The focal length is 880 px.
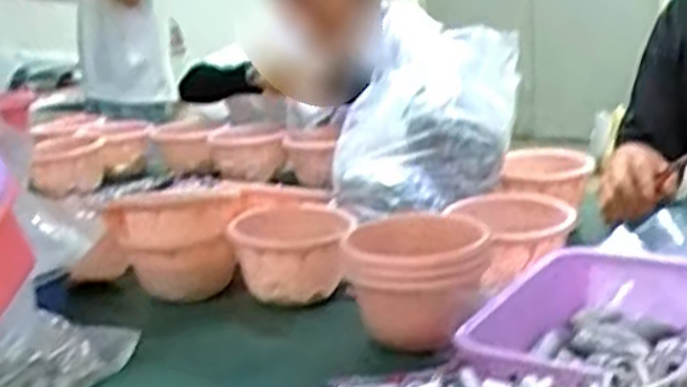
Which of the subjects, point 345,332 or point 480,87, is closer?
point 345,332

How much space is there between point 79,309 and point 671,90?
2.935 feet

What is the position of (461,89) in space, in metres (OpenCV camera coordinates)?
(0.150, -0.132, 1.110)

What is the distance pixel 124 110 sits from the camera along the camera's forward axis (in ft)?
7.621

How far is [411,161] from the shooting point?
1.073m

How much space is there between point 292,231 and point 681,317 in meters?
0.425

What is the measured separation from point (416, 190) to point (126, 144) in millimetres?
794

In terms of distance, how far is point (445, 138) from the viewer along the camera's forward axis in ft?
3.520

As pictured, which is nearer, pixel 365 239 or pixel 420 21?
pixel 365 239

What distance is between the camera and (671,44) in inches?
51.50

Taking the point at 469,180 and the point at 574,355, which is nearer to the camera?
the point at 574,355

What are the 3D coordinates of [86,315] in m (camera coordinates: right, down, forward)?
(-0.300, 0.142, 1.026)

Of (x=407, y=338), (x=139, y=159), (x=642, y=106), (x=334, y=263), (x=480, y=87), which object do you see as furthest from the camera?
(x=139, y=159)

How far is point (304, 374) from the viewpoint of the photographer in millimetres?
849

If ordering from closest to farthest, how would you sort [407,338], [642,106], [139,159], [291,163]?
[407,338], [642,106], [291,163], [139,159]

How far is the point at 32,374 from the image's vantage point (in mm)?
768

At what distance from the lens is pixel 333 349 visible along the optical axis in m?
0.877

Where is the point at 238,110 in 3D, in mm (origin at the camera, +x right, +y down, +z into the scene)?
(-213, -169, 1786)

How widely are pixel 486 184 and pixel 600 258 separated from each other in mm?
203

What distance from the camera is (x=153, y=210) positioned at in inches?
39.04

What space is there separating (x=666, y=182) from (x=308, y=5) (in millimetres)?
845

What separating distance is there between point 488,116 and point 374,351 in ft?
1.163

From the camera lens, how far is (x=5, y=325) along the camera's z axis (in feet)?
2.323
